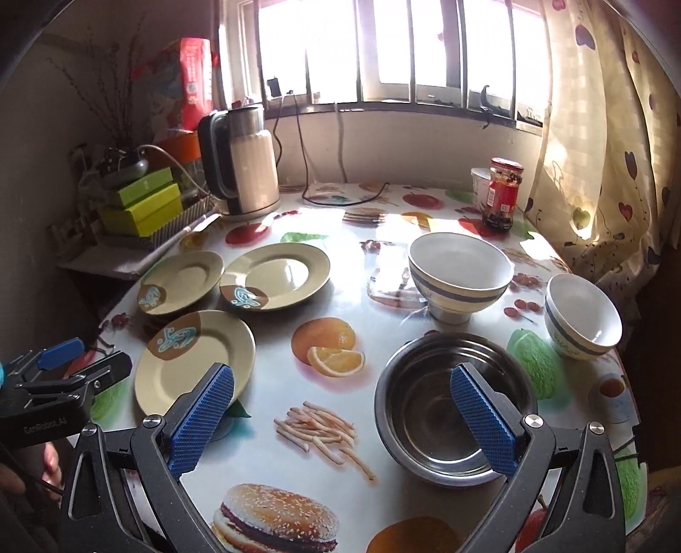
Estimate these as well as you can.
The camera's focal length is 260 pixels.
Who's farther from the camera here, the spot at (476, 253) or the spot at (402, 369)? Use a full sentence.
For the spot at (476, 253) versus the spot at (402, 369), the deeper object is the spot at (476, 253).
Who's farther from the camera here, the spot at (199, 292) or the spot at (301, 119)? Use a full sentence.
For the spot at (199, 292) versus the spot at (301, 119), the deeper object is the spot at (301, 119).
Who's farther from the camera here, the spot at (287, 206) or the spot at (384, 469)? Use a full sentence.
For the spot at (287, 206) versus the spot at (384, 469), the deeper object is the spot at (287, 206).
I'd like the distance from the camera to the spot at (477, 124). A rough figure will do. Use a full sentence.
The distance from the camera to the spot at (477, 124) is 51 centimetres.
What is the direct line distance between the spot at (301, 119) and the spot at (384, 469)? A rough figure will do. Reply in plain English.
Straight-line distance, the spot at (301, 119) to the spot at (384, 469): 77 centimetres.
